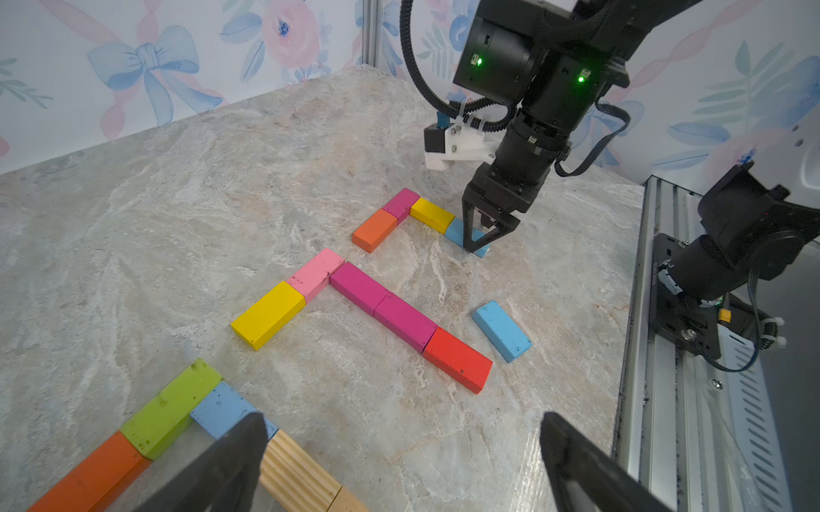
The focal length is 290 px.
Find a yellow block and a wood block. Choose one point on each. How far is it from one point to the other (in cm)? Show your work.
Yellow block: pixel (260, 322), depth ≈ 26.3 cm
Wood block: pixel (155, 427), depth ≈ 20.4 cm
Offset across the image ≈ 7.4 cm
Depth offset = 26.3 − 20.4 = 5.9 cm
Distance = √(offset across the image² + depth offset²) = √(7.4² + 5.9²) = 9.5 cm
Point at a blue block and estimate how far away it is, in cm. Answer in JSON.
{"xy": [491, 317], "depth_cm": 30.2}
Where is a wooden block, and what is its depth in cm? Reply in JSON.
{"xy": [103, 475], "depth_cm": 18.6}
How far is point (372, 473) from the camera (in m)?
0.218
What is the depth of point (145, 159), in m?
0.398
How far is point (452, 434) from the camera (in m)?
0.242
